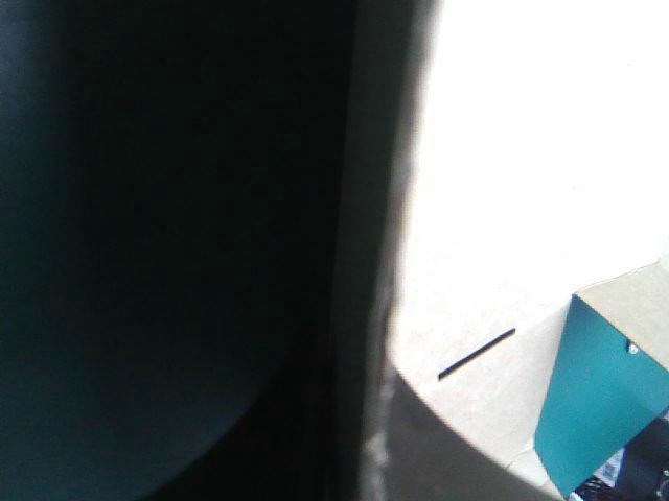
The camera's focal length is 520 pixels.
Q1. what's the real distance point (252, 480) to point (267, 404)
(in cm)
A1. Somewhere around 2.1 cm.

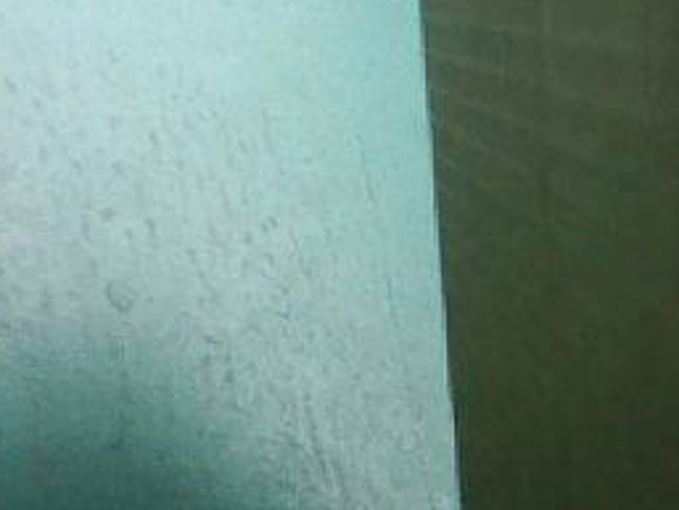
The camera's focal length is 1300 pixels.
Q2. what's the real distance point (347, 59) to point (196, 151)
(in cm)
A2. Somewhere around 9.5 cm.

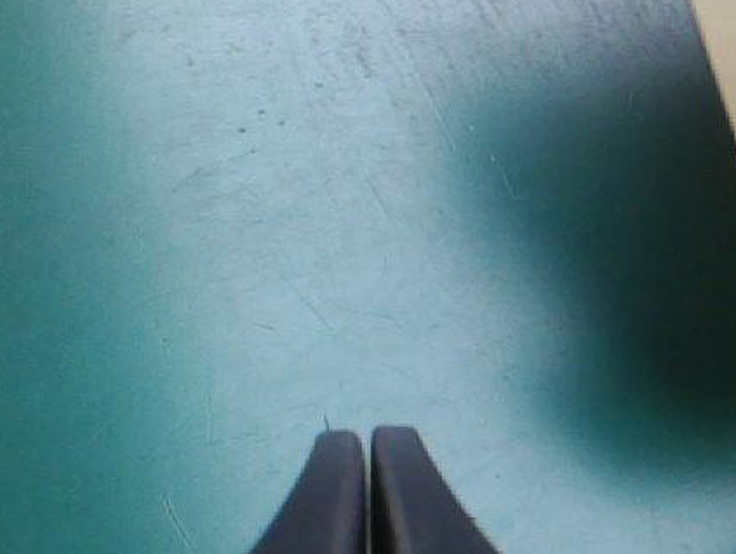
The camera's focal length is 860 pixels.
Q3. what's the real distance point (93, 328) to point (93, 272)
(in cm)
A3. Somewhere around 2.4 cm.

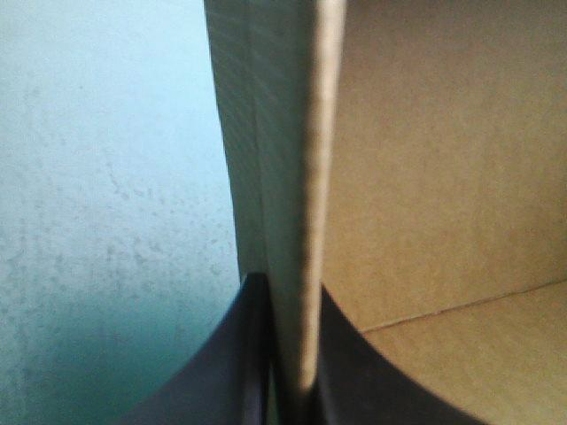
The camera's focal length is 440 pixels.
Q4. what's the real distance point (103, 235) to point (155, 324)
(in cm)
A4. Somewhere around 7.6 cm.

